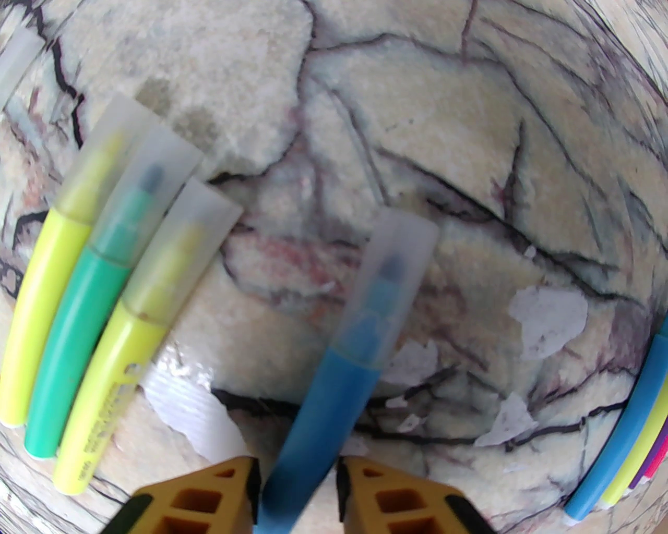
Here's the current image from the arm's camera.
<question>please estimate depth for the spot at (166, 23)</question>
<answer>approximately 81 mm</answer>
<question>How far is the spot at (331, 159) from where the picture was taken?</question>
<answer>approximately 84 mm</answer>
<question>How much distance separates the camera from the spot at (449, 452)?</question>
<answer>approximately 93 mm</answer>
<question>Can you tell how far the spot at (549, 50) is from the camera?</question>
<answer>approximately 75 mm</answer>
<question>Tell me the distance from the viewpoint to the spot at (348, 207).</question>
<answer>approximately 86 mm</answer>
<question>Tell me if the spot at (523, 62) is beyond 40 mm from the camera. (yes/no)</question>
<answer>yes</answer>
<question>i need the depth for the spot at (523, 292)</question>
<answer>approximately 86 mm</answer>
